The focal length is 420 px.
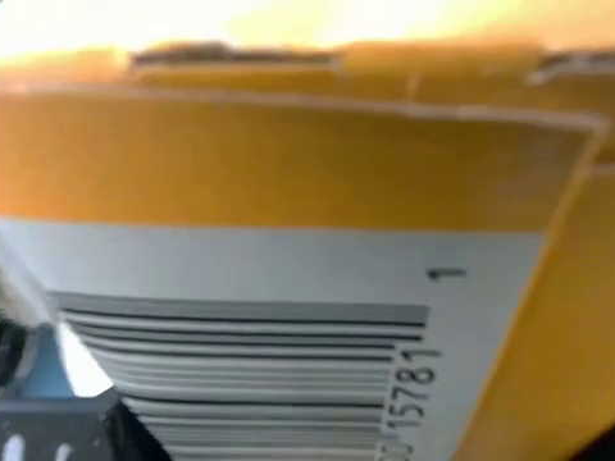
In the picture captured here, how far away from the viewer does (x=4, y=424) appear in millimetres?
34

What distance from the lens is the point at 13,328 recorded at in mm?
261

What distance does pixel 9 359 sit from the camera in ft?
0.850

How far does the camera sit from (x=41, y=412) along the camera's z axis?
34 mm

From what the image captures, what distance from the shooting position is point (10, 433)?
1.34 inches

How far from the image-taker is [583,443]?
45mm
